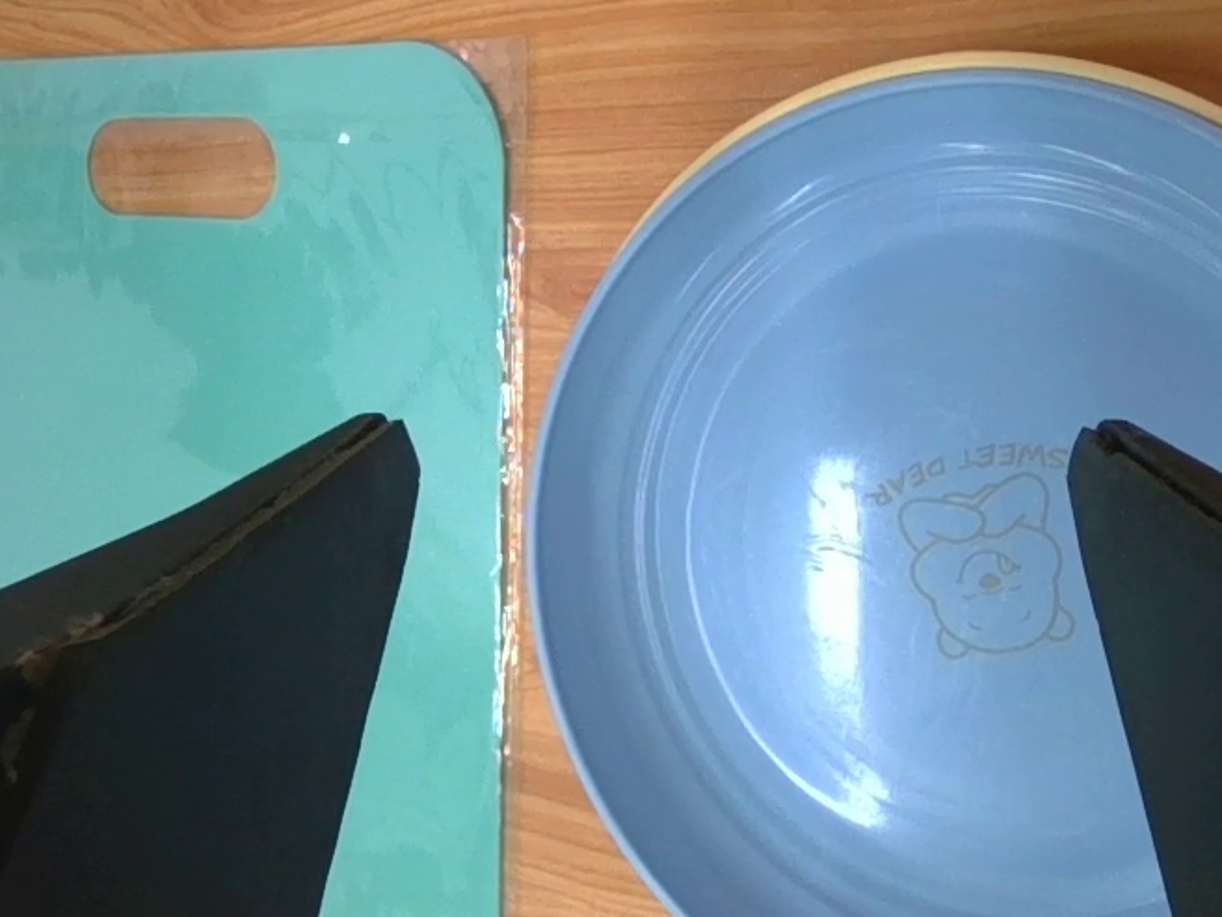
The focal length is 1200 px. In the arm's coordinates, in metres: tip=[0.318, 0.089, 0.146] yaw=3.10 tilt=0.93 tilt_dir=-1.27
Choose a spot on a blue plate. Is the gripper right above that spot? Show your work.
Blue plate: pixel (1018, 475)
Where the gripper would land: (972, 365)
Error right in the image ≈ 0.009 m
Error up in the image ≈ -0.024 m
Image right, in the arm's axes = (cos(yaw), sin(yaw)) = (cos(3.10), sin(3.10)) = (-0.999, 0.042)
Image up, in the arm's axes = (-sin(yaw), cos(yaw)) = (-0.042, -0.999)
Move = error right × image right + error up × image up = 0.009 × (-0.999, 0.042) + (-0.024) × (-0.042, -0.999) = (-0.008, 0.024) m
Target = tip + move = (0.318, 0.089) + (-0.008, 0.024) = (0.310, 0.113) m
Length of the move = √((-0.008)² + 0.024²) = 0.025 m
Lined up (within 0.02 m)? 0.025 ≥ 0.02, so no
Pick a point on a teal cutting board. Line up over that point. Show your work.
Teal cutting board: pixel (220, 447)
Where the gripper would land: (972, 365)
Error right in the image ≈ -0.242 m
Error up in the image ≈ -0.034 m
Image right, in the arm's axes = (cos(yaw), sin(yaw)) = (cos(3.10), sin(3.10)) = (-0.999, 0.042)
Image up, in the arm's axes = (-sin(yaw), cos(yaw)) = (-0.042, -0.999)
Move = error right × image right + error up × image up = -0.242 × (-0.999, 0.042) + (-0.034) × (-0.042, -0.999) = (0.243, 0.024) m
Target = tip + move = (0.318, 0.089) + (0.243, 0.024) = (0.561, 0.113) m
Length of the move = √(0.243² + 0.024²) = 0.244 m
Lined up before the move (within 0.02 m)? 0.244 ≥ 0.02, so no
